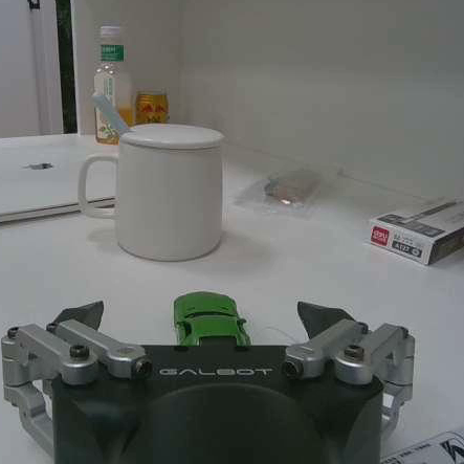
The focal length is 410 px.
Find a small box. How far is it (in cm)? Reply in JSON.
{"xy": [424, 233], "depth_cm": 33.9}
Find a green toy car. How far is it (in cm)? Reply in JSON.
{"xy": [205, 316], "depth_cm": 22.2}
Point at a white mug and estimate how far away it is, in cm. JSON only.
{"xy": [167, 212], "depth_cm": 31.2}
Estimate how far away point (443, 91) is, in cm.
46.5
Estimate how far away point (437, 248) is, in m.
0.33
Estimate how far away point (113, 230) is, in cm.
37.9
